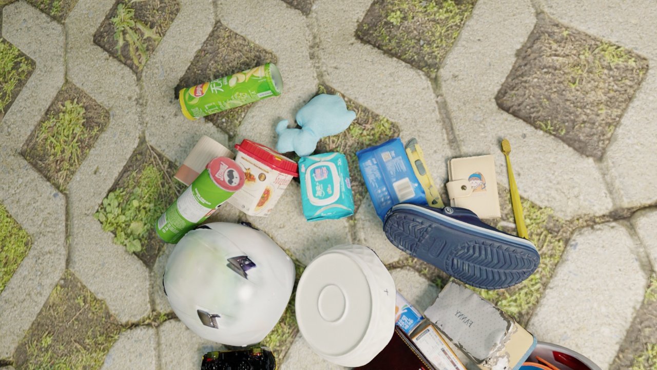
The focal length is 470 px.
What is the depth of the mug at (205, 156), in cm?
98.3
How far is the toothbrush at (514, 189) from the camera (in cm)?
81.9
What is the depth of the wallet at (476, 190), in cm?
83.8
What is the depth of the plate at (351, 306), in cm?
79.5
